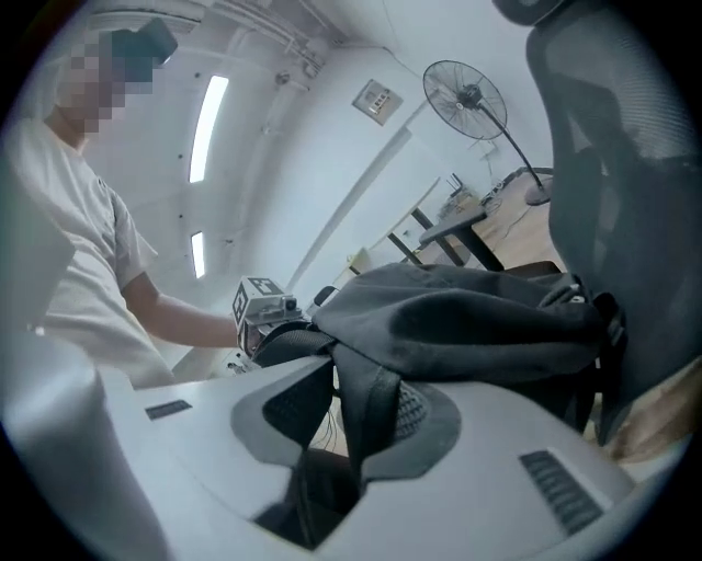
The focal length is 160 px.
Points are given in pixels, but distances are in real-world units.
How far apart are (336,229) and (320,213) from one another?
392 millimetres

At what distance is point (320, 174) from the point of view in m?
2.355

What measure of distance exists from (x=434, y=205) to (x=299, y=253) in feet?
8.688

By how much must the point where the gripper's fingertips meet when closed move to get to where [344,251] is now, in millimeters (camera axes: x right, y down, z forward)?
(-124, -508, 2952)

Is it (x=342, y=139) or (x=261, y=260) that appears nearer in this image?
(x=342, y=139)

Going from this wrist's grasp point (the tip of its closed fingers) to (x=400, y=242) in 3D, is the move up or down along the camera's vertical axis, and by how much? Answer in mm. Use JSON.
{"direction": "up", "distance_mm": 391}

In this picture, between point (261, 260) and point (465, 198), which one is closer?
point (465, 198)

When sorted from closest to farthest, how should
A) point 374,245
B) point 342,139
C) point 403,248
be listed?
point 374,245 < point 403,248 < point 342,139

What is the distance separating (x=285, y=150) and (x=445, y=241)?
279.4 cm

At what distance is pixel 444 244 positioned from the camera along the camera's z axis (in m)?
1.405

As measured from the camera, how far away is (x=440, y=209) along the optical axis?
2016 mm

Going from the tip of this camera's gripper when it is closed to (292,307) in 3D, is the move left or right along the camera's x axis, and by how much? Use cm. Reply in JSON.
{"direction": "left", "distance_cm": 9.1}

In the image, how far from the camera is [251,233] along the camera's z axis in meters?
3.512

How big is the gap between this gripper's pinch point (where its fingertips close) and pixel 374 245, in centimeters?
139.5

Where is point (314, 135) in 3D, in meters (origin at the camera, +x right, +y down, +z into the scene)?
(-0.570, -2.126, 2.025)

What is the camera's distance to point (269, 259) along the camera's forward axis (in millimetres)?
3771

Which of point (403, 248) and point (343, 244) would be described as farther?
point (343, 244)

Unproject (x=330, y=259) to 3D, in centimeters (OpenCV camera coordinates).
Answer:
(-42.4, -33.2, 326.4)

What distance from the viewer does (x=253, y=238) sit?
3.575 m

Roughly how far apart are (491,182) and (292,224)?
130.31 inches

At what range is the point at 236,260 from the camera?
4.028 meters

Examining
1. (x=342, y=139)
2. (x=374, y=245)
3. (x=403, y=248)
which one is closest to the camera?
(x=374, y=245)

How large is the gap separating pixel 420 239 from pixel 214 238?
12.994ft

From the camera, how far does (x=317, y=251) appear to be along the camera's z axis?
10.659 ft

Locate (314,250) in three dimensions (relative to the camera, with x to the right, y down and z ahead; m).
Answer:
(-0.757, -0.511, 3.254)

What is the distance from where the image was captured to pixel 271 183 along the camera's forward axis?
8.766 ft

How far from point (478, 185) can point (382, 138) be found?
142.4 cm
